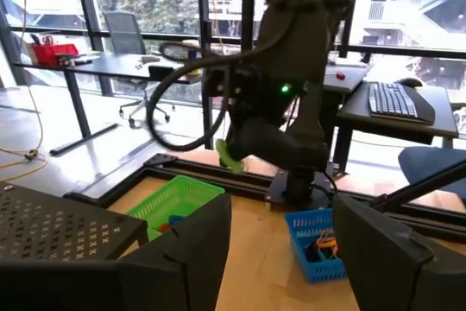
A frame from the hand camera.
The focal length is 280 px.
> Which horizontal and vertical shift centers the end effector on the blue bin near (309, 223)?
Approximately 84 mm to the right and 221 mm down.
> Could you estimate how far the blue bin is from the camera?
Estimated at 493 mm.
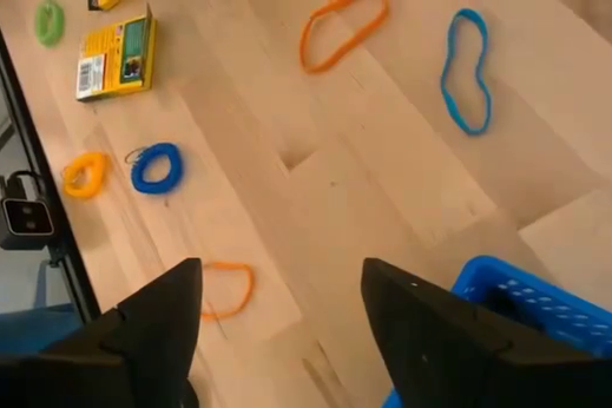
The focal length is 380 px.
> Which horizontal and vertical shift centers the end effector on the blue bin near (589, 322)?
Approximately 140 mm to the right and 50 mm down.
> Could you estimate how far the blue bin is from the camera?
Estimated at 169 mm.
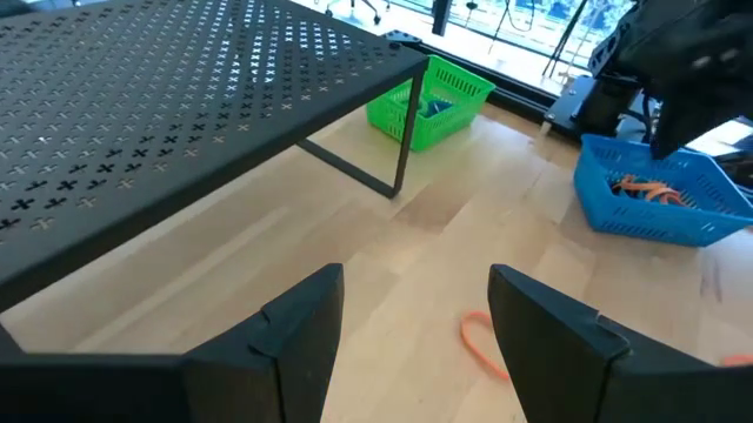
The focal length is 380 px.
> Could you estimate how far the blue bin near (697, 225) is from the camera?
Estimated at 377 mm.
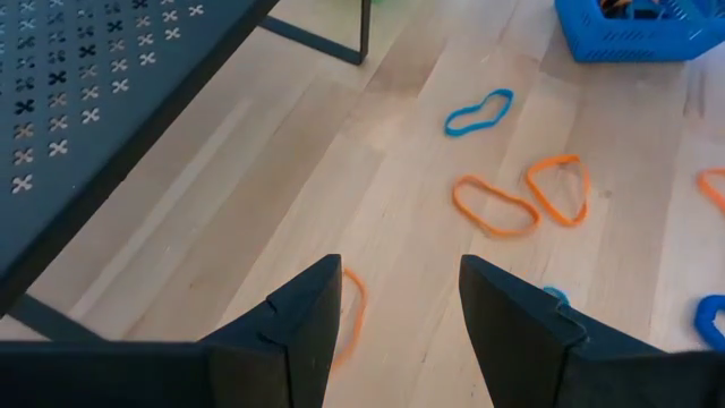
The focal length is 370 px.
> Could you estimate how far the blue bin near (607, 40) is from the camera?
Estimated at 338 mm.
